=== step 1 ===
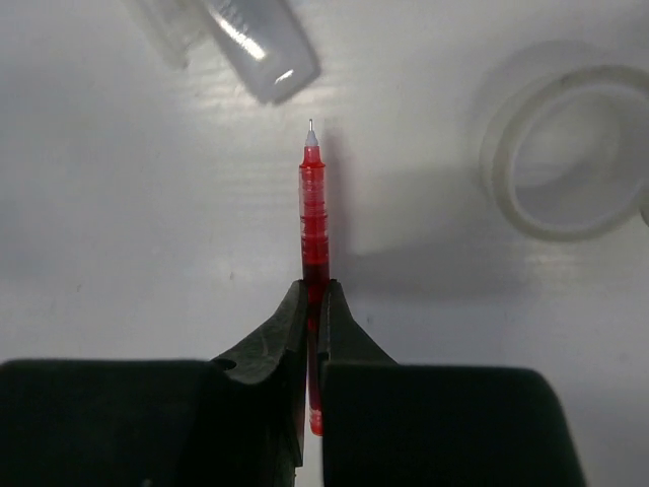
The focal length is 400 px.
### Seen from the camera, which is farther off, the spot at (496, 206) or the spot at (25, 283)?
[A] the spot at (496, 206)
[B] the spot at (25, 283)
B

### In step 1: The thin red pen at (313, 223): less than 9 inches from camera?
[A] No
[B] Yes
B

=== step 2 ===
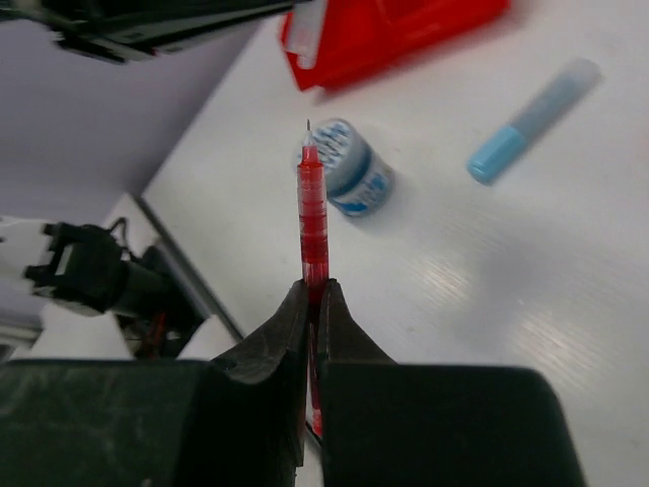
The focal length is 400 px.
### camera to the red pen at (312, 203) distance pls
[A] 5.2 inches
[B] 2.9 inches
A

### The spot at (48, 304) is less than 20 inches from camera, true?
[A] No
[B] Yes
A

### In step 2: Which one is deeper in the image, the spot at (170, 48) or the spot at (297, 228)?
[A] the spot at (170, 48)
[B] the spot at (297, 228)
B

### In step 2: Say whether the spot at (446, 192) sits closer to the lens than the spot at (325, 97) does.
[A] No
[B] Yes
B

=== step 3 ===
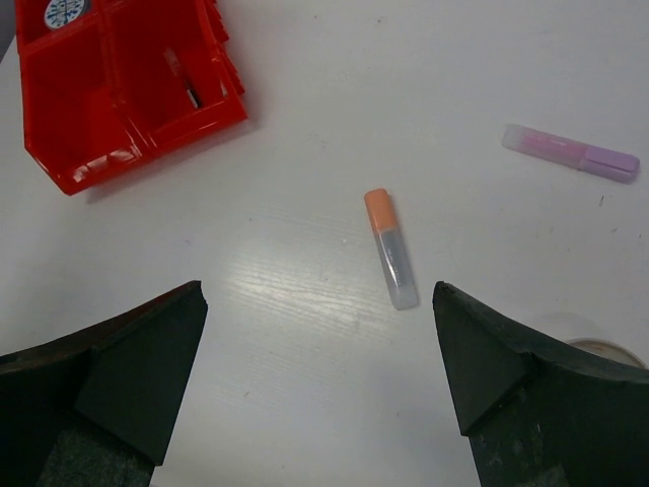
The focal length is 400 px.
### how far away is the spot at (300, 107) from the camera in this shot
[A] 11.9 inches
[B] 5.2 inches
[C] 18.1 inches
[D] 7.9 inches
C

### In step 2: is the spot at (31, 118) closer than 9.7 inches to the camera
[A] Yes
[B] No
B

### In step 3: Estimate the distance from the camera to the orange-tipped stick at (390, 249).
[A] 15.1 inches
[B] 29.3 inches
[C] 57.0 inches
A

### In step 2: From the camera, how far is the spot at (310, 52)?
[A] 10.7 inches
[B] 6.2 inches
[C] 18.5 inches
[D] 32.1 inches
B

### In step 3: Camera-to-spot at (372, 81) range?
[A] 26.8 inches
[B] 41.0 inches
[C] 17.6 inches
C

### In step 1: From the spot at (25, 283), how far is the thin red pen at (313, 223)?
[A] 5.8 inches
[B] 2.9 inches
A

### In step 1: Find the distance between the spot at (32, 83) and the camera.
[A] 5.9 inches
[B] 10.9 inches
A

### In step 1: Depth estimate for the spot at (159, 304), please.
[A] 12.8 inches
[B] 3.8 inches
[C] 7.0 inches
C

